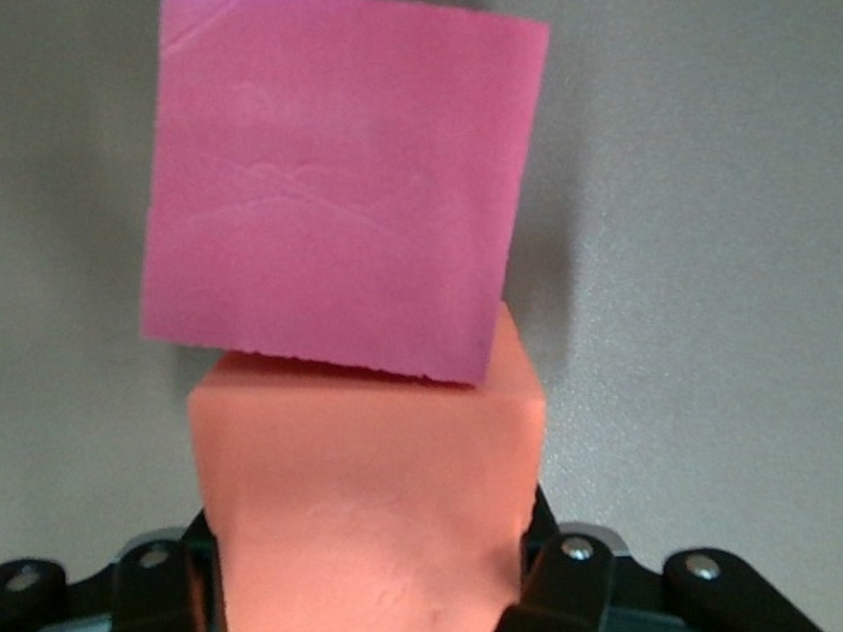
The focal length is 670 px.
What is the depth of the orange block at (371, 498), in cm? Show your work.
Real size ≈ 5.6 cm
Opposite edges: (210, 526), (538, 470)
Apparent size = √((538 − 210)² + (526 − 470)²) = 333 px
Depth = focal length × real size ÷ apparent size = 670 × 5.6 ÷ 333 = 11.3 cm
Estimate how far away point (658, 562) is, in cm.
18.3
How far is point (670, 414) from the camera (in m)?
0.17
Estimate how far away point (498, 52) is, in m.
0.10
